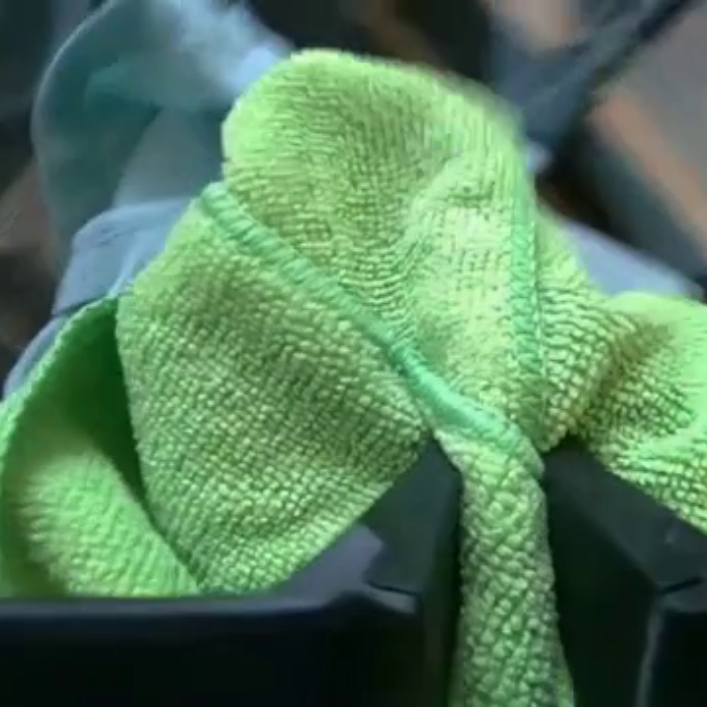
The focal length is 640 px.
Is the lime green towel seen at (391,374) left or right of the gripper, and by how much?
0.018 m to the left
